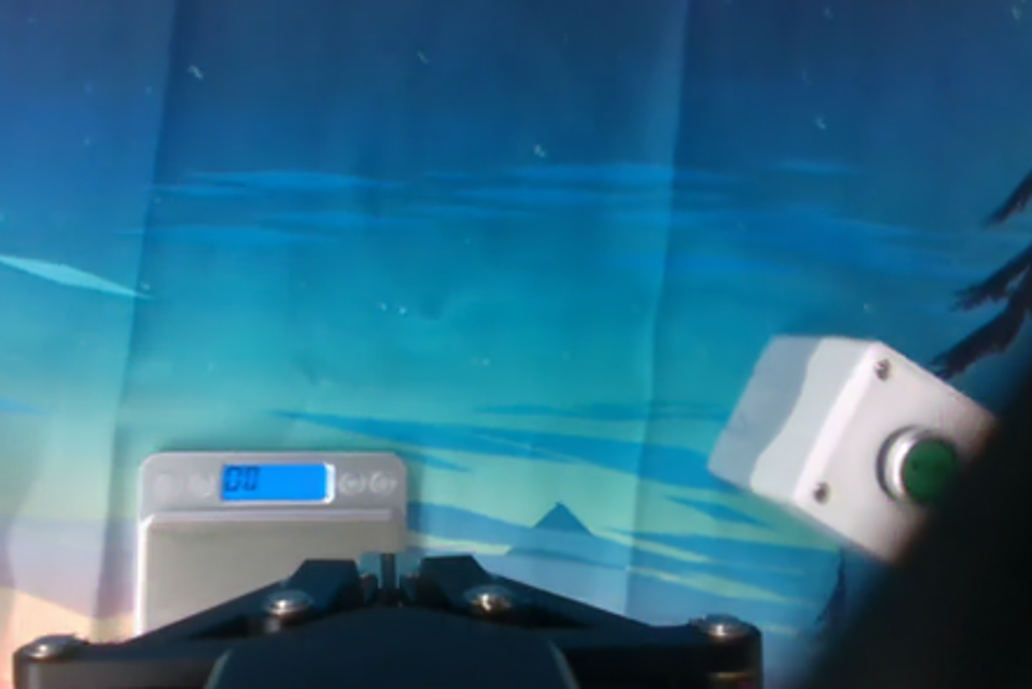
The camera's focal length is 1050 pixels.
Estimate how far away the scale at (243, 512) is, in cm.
40.9
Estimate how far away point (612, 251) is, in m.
0.453
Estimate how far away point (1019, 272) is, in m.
0.491
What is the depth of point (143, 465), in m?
0.409
